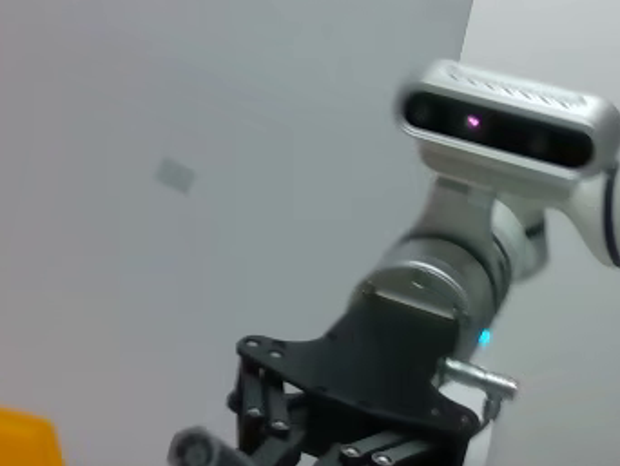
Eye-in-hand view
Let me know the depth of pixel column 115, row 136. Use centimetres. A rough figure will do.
Maybe 88 centimetres.
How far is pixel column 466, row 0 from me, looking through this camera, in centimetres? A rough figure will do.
The camera is 87 centimetres from pixel column 466, row 0.
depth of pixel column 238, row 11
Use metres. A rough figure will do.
That's 0.88 metres.
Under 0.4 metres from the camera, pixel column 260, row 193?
Nope.
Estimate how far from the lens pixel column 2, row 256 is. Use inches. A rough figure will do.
Around 35 inches.
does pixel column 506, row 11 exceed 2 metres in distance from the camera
Yep.
